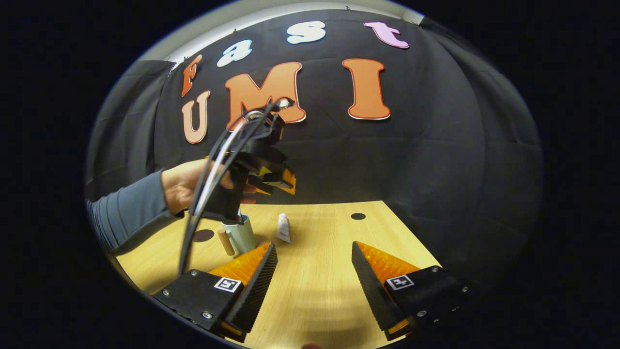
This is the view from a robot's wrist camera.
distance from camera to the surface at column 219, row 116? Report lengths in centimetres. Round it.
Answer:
Looks like 58 cm.
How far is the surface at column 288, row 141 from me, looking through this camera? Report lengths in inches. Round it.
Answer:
23 in from the camera.
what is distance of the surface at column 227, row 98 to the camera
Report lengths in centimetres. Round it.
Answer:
It's 54 cm away.
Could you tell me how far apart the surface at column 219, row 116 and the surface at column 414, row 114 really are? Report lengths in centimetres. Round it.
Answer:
roughly 85 cm
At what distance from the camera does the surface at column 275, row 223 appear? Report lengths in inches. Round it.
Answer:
Around 21 in.
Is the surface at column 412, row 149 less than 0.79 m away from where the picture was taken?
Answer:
Yes.
